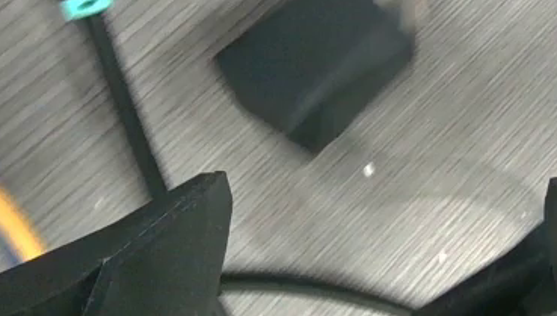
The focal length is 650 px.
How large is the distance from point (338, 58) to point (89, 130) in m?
0.074

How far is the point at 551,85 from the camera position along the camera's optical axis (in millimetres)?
280

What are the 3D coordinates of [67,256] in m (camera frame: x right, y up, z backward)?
(-0.030, -0.014, -0.102)

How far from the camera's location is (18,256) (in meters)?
0.201

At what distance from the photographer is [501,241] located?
0.971 ft

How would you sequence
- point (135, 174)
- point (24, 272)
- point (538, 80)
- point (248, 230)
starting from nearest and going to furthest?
point (24, 272) < point (135, 174) < point (248, 230) < point (538, 80)

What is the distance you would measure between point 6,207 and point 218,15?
78 millimetres

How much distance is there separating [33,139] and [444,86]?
0.478 ft

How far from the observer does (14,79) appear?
0.186 metres

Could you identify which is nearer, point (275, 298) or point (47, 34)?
point (47, 34)

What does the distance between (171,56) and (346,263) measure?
0.354ft

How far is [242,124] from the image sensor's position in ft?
0.719

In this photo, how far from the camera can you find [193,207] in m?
0.128

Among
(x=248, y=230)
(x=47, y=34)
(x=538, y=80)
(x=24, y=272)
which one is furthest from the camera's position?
(x=538, y=80)

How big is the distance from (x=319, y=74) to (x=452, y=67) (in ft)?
0.268

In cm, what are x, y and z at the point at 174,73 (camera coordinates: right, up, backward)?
(-3.0, 2.6, -20.4)

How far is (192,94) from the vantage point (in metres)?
0.208

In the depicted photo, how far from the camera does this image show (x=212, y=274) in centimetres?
14.2

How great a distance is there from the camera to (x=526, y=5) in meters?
0.257

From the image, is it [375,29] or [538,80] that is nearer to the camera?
[375,29]

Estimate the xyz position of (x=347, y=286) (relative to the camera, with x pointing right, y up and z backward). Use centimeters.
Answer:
(2.8, -5.0, -26.2)

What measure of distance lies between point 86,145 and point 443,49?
0.132 meters

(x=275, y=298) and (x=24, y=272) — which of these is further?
(x=275, y=298)
